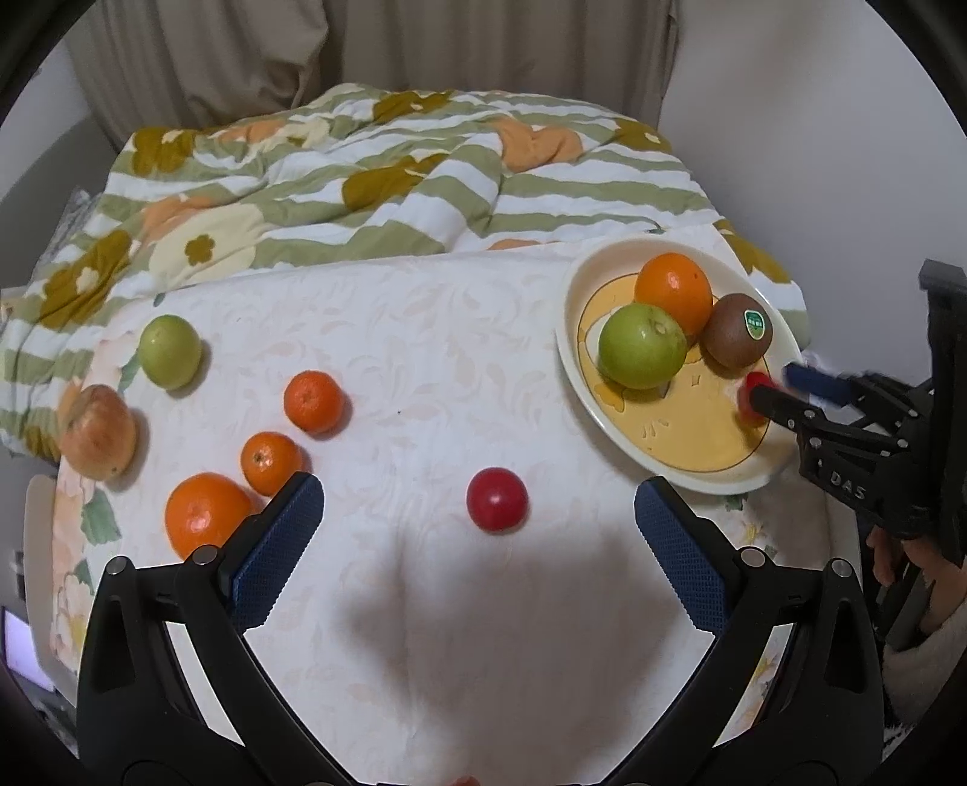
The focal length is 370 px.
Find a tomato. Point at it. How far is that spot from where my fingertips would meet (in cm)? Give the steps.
Where the fingertips would meet: at (480, 466), depth ~ 13.1 cm
Tomato: at (495, 492), depth ~ 17.1 cm
Ahead = object depth - fingertip depth = 17.1 - 13.1 = 4.0 cm
Right of the fingertips ~ 0.7 cm
Down from the fingertips ~ 2.4 cm
Total distance = sqrt(ahead**2 + right**2 + down**2) = sqrt(4.0**2 + 0.7**2 + 2.4**2) = 4.7 cm
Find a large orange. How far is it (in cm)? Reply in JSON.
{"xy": [669, 282], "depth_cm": 21.1}
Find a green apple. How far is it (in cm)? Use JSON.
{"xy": [642, 345], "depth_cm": 18.6}
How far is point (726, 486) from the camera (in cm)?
16.0
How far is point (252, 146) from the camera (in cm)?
68.8
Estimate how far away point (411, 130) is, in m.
0.76
